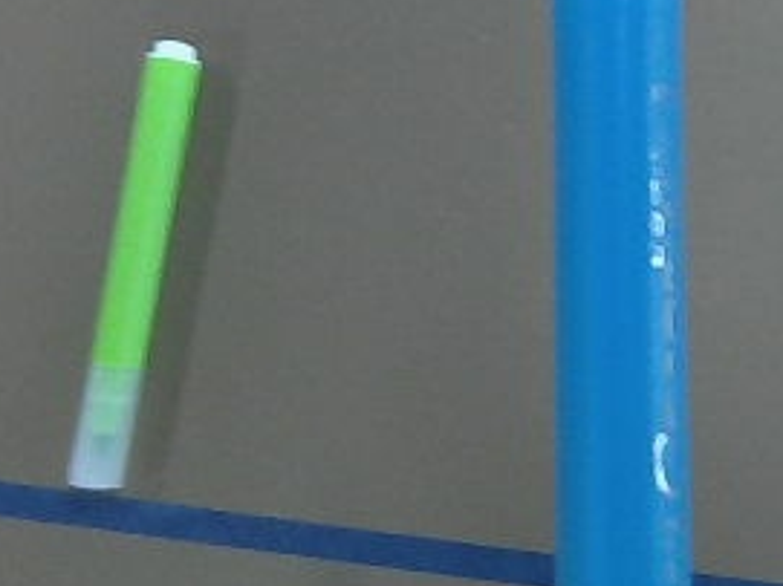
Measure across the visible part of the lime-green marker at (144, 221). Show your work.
True size: about 13.4 cm
Endpoints: (95, 488), (178, 43)
Size in the image = sqrt((178 - 95)^2 + (488 - 43)^2) = 453 px
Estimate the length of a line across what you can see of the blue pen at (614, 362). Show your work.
True size: about 1.4 cm
Endpoints: (557, 363), (685, 361)
Size in the image = sqrt((685 - 557)^2 + (363 - 361)^2) = 128 px
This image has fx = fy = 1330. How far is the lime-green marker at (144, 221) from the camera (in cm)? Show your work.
Depth = focal length * true size / size in the image = 1330 * 13.4 / 453 = 39.3 cm
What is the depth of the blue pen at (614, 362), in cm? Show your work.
Depth = focal length * true size / size in the image = 1330 * 1.4 / 128 = 14.5 cm
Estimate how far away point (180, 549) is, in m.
0.39
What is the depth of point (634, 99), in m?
0.15
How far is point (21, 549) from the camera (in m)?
0.40
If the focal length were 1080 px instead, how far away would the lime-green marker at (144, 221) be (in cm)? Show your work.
Depth = focal length * true size / size in the image = 1080 * 13.4 / 453 = 31.9 cm
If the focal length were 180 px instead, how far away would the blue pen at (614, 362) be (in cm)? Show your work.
Depth = focal length * true size / size in the image = 180 * 1.4 / 128 = 2.0 cm
